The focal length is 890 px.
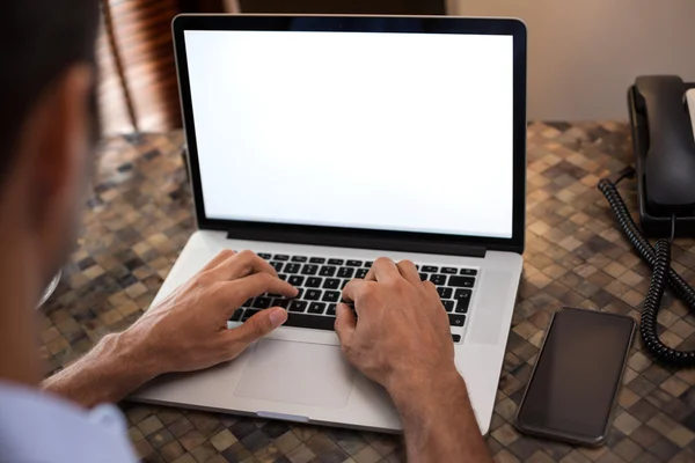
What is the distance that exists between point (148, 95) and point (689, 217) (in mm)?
1595

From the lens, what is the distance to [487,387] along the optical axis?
991 millimetres

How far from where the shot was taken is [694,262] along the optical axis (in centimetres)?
113

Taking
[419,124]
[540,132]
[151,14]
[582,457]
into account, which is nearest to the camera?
[582,457]

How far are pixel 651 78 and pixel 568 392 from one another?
558mm

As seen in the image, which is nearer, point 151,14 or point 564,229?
point 564,229

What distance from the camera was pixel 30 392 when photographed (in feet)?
1.99

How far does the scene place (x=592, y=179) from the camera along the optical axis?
1312 mm

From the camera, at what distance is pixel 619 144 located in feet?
4.51

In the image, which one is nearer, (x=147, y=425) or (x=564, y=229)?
(x=147, y=425)

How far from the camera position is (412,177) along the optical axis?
1164 millimetres

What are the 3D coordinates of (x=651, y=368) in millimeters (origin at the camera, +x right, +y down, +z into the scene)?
(342, 154, 1005)

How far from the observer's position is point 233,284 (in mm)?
1083

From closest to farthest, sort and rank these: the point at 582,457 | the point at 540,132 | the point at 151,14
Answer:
1. the point at 582,457
2. the point at 540,132
3. the point at 151,14

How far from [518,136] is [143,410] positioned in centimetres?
56

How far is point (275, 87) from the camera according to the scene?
1.17 metres

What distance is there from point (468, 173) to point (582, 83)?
0.46 m

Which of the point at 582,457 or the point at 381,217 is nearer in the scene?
the point at 582,457

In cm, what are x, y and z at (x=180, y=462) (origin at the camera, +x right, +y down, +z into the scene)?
(-18, 25, 98)

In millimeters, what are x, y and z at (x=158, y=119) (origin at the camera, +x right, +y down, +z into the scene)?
(-513, -303, 2418)

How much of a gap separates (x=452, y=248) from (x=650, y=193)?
0.87ft

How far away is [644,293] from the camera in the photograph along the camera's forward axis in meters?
1.10

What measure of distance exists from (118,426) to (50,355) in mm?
549
